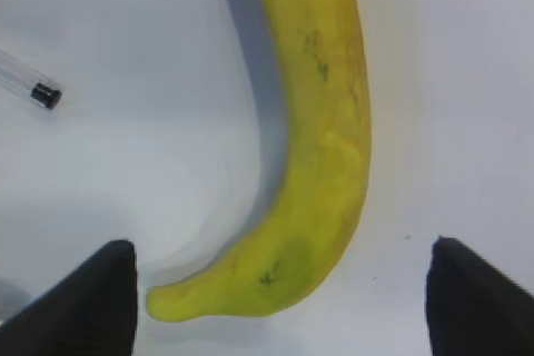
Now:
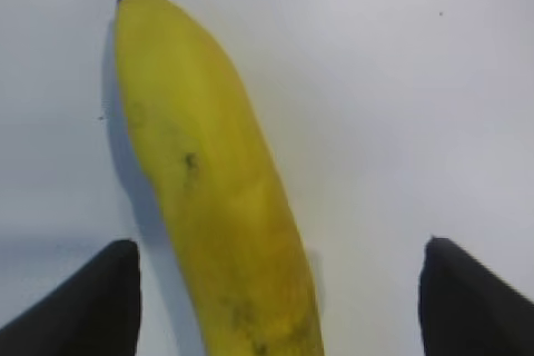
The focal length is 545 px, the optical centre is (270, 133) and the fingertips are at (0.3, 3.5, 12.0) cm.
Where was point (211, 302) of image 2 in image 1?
[288, 32]
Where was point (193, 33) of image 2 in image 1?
out of view
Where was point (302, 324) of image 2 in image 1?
[353, 52]
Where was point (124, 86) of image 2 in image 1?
out of view
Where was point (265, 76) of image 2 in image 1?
out of view
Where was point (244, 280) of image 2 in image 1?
[313, 16]
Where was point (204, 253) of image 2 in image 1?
out of view
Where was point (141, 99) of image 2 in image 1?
out of view
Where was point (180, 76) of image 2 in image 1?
out of view
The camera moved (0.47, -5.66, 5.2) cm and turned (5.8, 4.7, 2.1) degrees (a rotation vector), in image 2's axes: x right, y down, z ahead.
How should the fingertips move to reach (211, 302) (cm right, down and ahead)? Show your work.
Same point in image 1: (288, 32)
Lens distortion: small
Corrected for the turn = (288, 32) rotated by (-5.8, -4.7, -2.1) degrees = (241, 88)
Shift in y = 88 - 302 = -214 px
Pixels from centre = 88 - 133 = -45 px
Depth = (focal length × move down - pixels from centre × move ahead) / shift = (545 × (-5.66) - (-45) × 5.2) / (-214) = (-3084.7 - (-234)) / (-214) = -2850.7 / (-214) = 13.3 cm
Right of the camera = (x - centre x) × depth / focal length = (211 - 270) × 13.3 / 545 = -1.4 cm
Down from the camera = (y - centre y) × depth / focal length = (302 - 133) × 13.3 / 545 = 4.1 cm
Offset = (right, down, depth) - fingertips = (-1.4, 4.1, 13.3) - (0.3, 3.5, 12.0) = (-1.7, 0.6, 1.3) cm
Is that point where the fingertips would close? maybe
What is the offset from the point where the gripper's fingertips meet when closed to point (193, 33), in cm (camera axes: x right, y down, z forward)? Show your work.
Same point in image 1: out of view, so can't triangulate
Estimated depth ≈ 14.0 cm
Right of the camera = (x - centre x) × depth / focal length = (193 - 270) × 14.0 / 545 = -2.0 cm
Down from the camera = (y - centre y) × depth / focal length = (33 - 133) × 14.0 / 545 = -2.6 cm
Offset = (right, down, depth) - fingertips = (-2.0, -2.6, 14.0) - (0.3, 3.5, 12.0) = (-2.3, -6.1, 2.0) cm
Is that point where the fingertips would close? no
